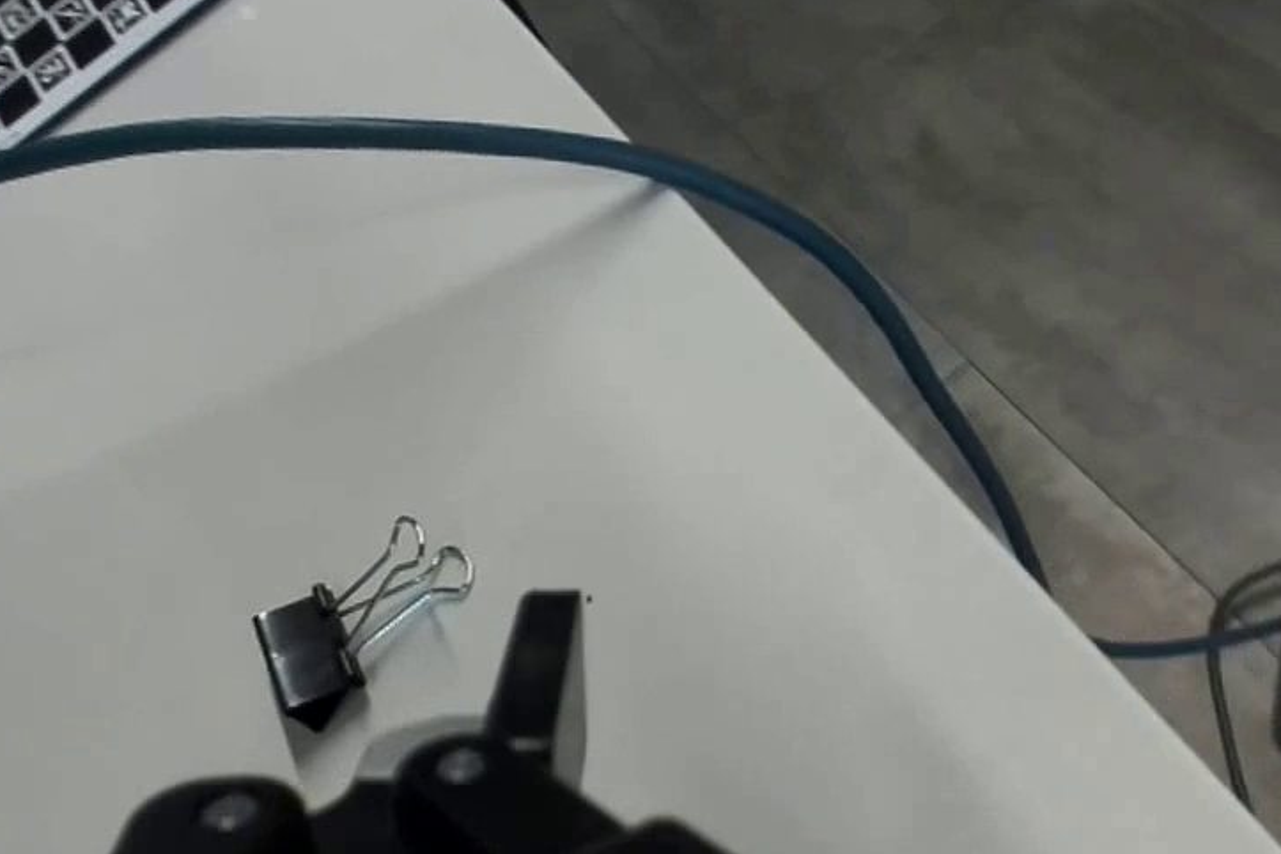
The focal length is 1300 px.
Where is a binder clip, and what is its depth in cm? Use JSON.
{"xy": [319, 633], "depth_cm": 33.7}
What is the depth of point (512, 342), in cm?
38.1
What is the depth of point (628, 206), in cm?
39.1
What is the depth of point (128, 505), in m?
0.42
